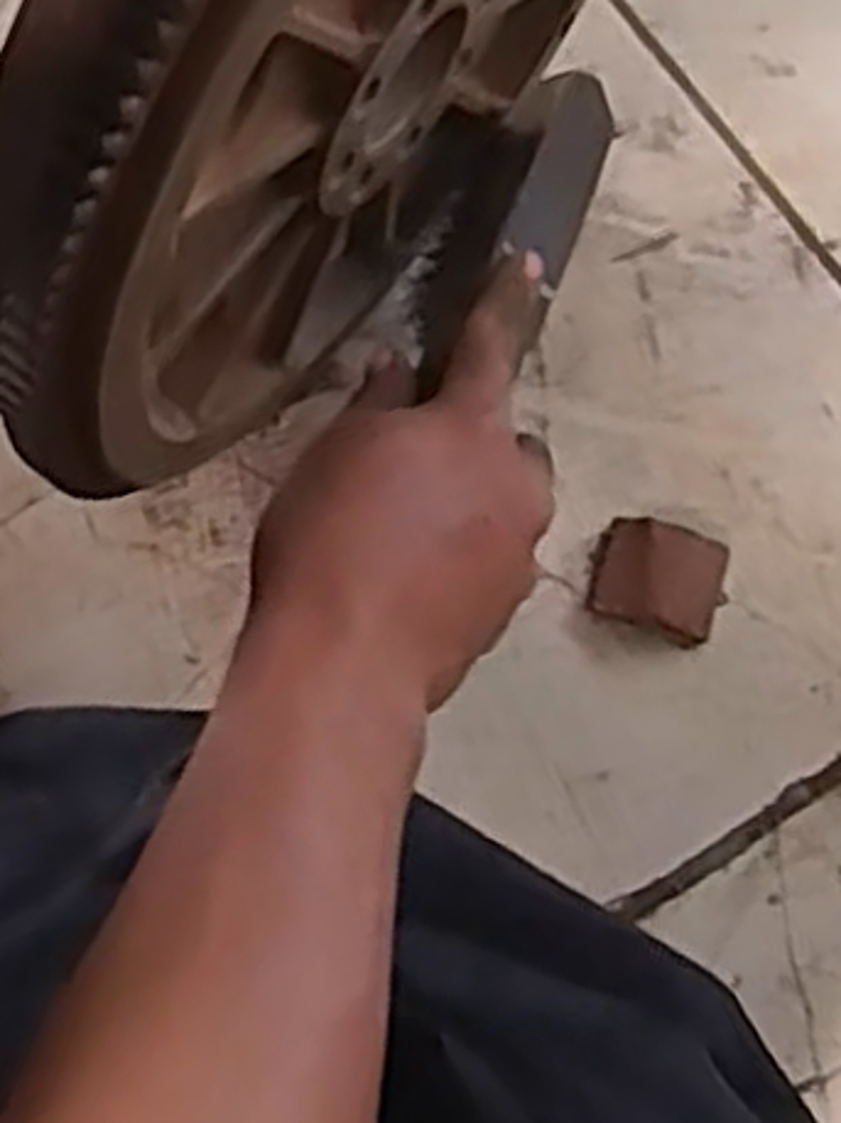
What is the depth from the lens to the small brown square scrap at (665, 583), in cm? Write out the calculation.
Opposite edges: (590, 556), (725, 599)
True span parallel to the image plane ≈ 5.3 cm
Span in pixels = √((725 − 590)² + (599 − 556)²) = 142 px
Focal length ≈ 1570 px
Depth = focal length × true span ÷ span in pixels = 1570 × 5.3 ÷ 142 = 58.6 cm
